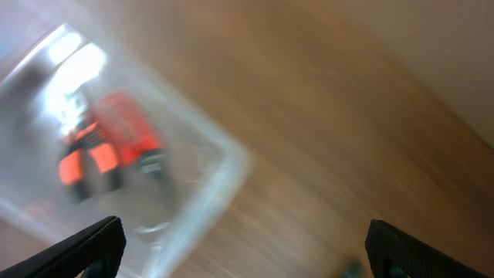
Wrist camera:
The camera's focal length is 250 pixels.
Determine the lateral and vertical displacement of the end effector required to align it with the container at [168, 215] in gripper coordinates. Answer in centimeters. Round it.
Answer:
It's 11 cm left and 18 cm down in the gripper's frame.
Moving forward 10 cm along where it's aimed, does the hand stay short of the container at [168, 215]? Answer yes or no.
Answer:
yes
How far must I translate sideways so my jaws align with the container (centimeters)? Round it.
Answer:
Best guess: 11 cm left.
